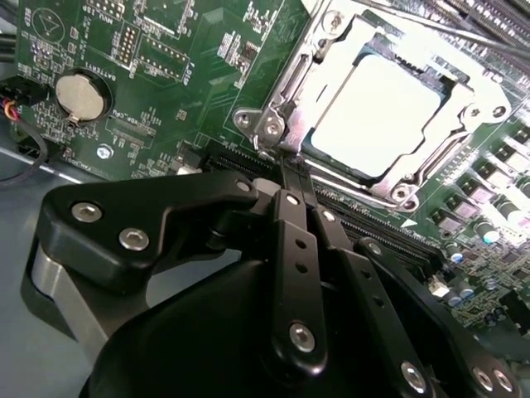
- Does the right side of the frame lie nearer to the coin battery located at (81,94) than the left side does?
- No.
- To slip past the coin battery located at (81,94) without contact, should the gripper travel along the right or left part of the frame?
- Right.
